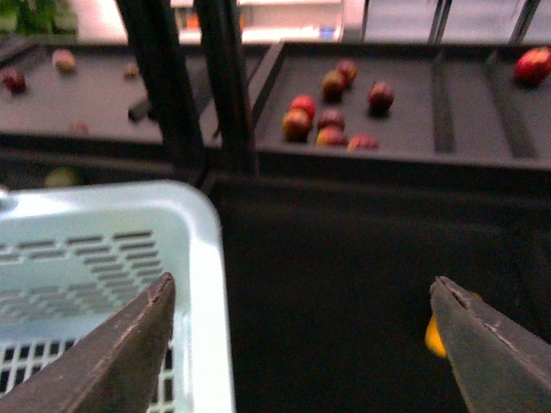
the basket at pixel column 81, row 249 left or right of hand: left
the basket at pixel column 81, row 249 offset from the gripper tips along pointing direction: 12 cm
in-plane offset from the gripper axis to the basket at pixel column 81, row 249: left: 14 cm; down: 7 cm
